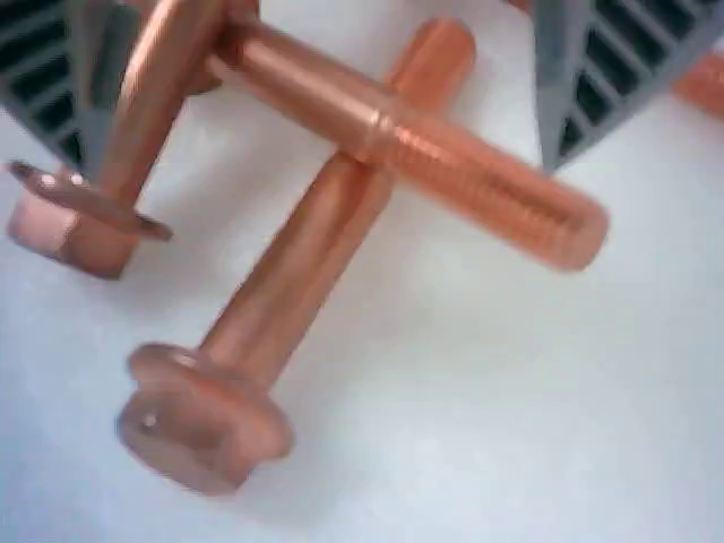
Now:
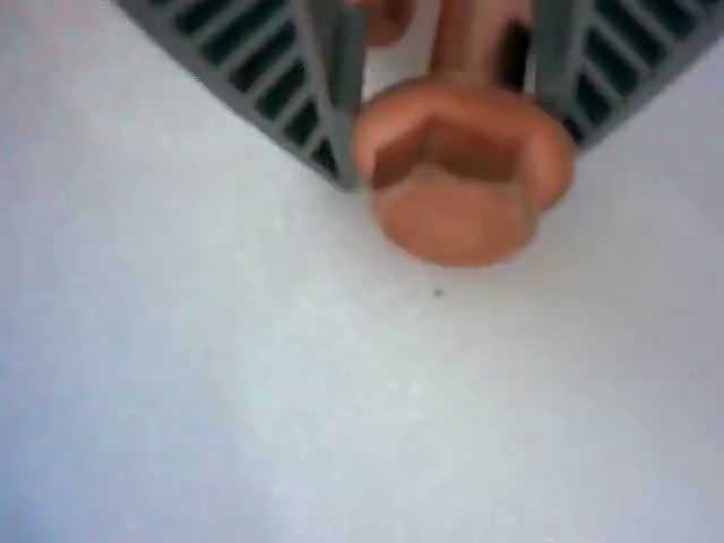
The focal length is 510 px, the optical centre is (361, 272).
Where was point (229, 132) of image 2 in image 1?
out of view
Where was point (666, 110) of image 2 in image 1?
out of view
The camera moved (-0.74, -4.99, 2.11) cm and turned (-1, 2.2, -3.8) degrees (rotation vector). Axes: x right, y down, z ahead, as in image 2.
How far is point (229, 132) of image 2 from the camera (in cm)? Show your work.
In image 1: out of view, so can't triangulate
Estimated depth ≈ 11.5 cm
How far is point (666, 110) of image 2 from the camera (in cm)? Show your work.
In image 1: out of view, so can't triangulate
Estimated depth ≈ 11.4 cm
